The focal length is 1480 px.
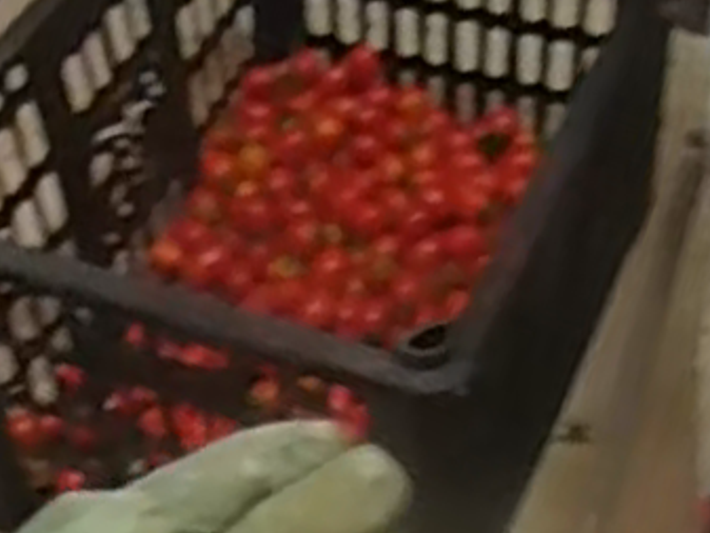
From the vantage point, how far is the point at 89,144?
956mm

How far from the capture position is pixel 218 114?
1.124 metres

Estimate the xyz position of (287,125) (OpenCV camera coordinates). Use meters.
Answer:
(-0.051, -0.106, 1.118)

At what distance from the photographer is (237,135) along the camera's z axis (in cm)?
111.1

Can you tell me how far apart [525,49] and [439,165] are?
10.5cm

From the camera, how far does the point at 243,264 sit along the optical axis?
1.045 metres

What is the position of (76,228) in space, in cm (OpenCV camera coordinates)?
(-18.3, -2.5, 97.3)

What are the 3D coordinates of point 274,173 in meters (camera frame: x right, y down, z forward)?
(-0.059, -0.067, 1.085)

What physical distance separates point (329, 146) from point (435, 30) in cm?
11.7

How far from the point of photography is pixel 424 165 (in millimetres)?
1090

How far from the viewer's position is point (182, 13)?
1031 millimetres

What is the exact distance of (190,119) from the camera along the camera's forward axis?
1078 mm

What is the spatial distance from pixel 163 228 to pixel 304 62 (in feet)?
0.607

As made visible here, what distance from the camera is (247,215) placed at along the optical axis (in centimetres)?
106.5

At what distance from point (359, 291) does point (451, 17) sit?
0.737 feet

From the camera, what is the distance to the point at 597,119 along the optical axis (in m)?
0.768
